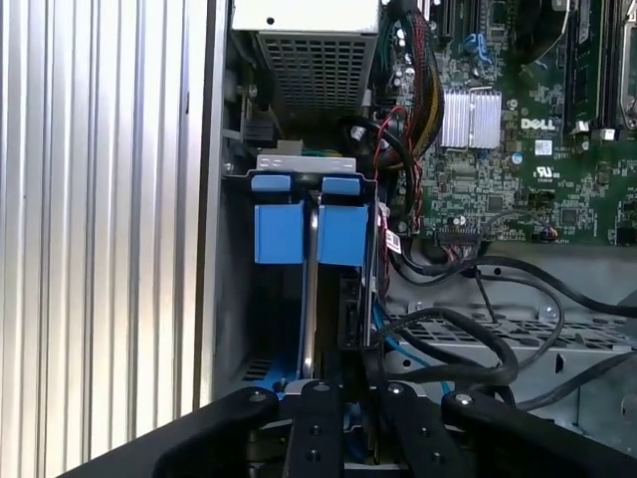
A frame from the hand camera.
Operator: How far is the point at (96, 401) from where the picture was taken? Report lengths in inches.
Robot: The depth is 13.2 in.
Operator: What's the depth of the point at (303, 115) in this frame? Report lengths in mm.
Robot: 272 mm, roughly.
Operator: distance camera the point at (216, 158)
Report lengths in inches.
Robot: It's about 6.5 in away.
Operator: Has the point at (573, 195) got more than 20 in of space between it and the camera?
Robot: No.
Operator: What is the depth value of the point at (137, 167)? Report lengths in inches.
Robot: Somewhere near 13.3 in.
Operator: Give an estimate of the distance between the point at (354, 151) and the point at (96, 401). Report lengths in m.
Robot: Just about 0.301 m.
